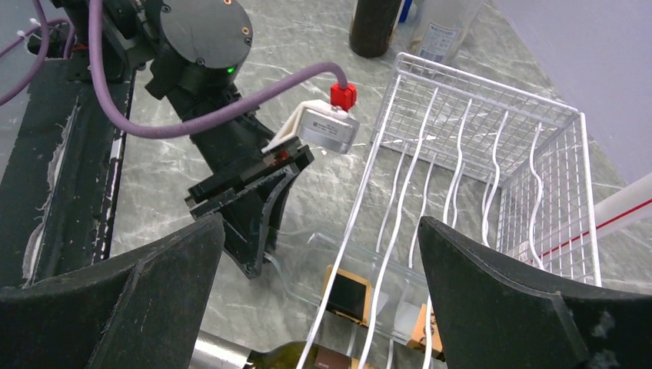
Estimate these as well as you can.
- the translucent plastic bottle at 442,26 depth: 0.500m.
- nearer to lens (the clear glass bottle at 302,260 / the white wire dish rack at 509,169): The clear glass bottle.
